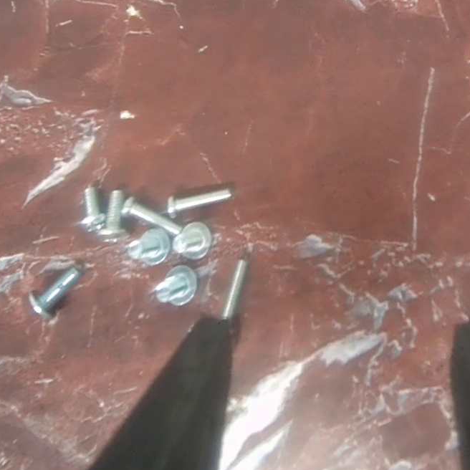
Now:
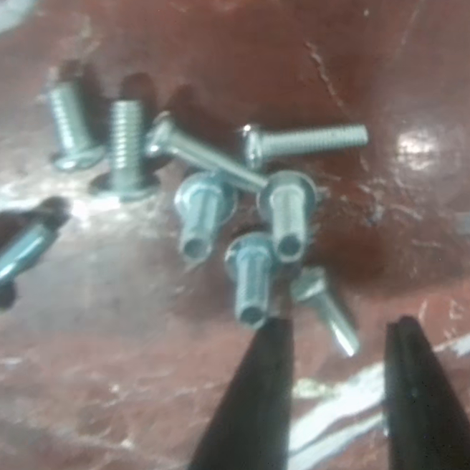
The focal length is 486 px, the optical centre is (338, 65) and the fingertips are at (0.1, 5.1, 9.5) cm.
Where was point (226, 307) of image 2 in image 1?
[167, 327]
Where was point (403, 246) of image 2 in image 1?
[269, 271]
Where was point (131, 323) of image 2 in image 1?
[114, 345]
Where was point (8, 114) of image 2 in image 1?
[69, 212]
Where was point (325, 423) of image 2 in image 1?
[240, 441]
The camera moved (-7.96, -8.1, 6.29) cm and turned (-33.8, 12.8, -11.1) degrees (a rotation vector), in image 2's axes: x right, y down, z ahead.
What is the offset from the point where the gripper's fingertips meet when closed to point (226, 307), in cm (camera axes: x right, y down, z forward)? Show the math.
Match in image 1: (167, 327)
Lens distortion: small
With the camera's turn undone = (167, 327) rotated by (33.8, -12.8, 11.1) degrees = (36, -18)
Shift in y = -18 - 307 = -325 px
Pixels from centre = -18 - 65 = -83 px
Depth = (focal length * move down - pixels from centre * move ahead) / shift = (486 * (-8.1) - (-83) * 6.29) / (-325) = (-3936.6 - (-522.07)) / (-325) = -3414.53 / (-325) = 10.5 cm
Right of the camera: about -2.4 cm
Down from the camera: about 4.9 cm
From the fingertips = (right, down, depth) - fingertips = (-2.4, 4.9, 10.5) - (0.1, 5.1, 9.5) = (-2.5, -0.2, 1.0) cm
Is that point where the fingertips would close? maybe
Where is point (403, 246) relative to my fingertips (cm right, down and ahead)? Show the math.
Match in image 1: (269, 271)
Lens distortion: small
With the camera's turn undone = (269, 271) rotated by (33.8, -12.8, 11.1) degrees = (147, -52)
Shift in y = -52 - 246 = -298 px
Pixels from centre = -52 - 65 = -117 px
Depth = (focal length * move down - pixels from centre * move ahead) / shift = (486 * (-8.1) - (-117) * 6.29) / (-298) = (-3936.6 - (-735.93)) / (-298) = -3200.67 / (-298) = 10.7 cm
Right of the camera: about 1.5 cm
Down from the camera: about 3.7 cm
From the fingertips = (right, down, depth) - fingertips = (1.5, 3.7, 10.7) - (0.1, 5.1, 9.5) = (1.4, -1.4, 1.2) cm
Is that point where the fingertips would close? no
